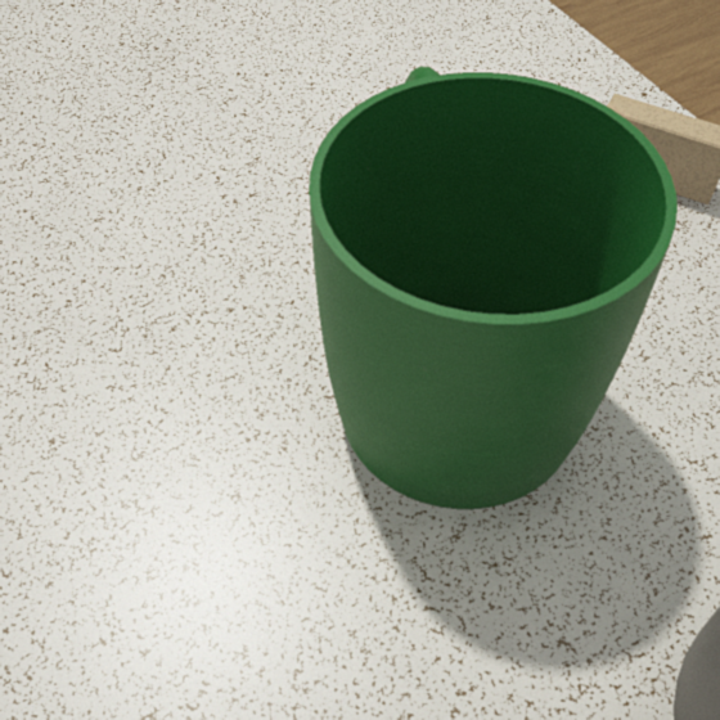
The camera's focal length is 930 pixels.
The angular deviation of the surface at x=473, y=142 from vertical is 1 degree.
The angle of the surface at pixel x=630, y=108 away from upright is 90 degrees.
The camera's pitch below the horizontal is 53 degrees.
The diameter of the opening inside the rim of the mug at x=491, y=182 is 9 cm.
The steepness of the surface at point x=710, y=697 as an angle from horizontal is 90 degrees.
